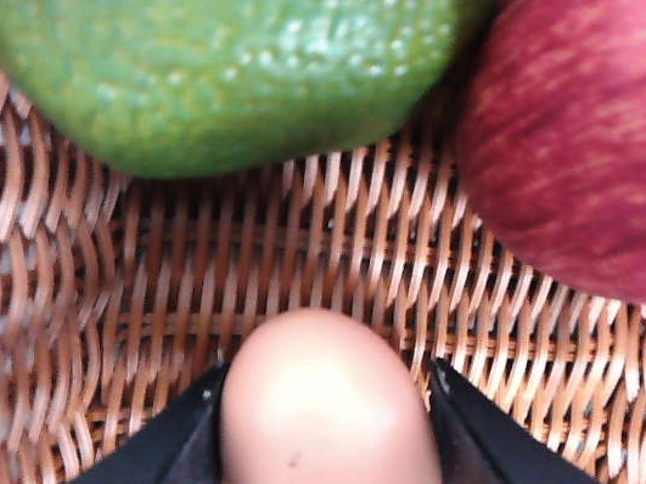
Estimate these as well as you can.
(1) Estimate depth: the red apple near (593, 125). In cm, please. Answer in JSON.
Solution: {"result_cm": 7.1}
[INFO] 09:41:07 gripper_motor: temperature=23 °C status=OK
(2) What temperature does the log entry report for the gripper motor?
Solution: The log entry reports a gripper motor temperature of 23 °C.
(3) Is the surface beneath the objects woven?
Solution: Yes, the surface beneath the objects is woven.
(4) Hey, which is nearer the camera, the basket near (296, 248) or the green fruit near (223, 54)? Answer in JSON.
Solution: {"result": "green fruit"}
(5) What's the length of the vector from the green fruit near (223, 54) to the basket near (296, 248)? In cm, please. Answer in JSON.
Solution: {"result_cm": 6.2}
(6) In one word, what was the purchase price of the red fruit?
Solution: Unknown
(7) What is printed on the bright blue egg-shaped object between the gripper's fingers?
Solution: It is pinkish-brown, not blue.
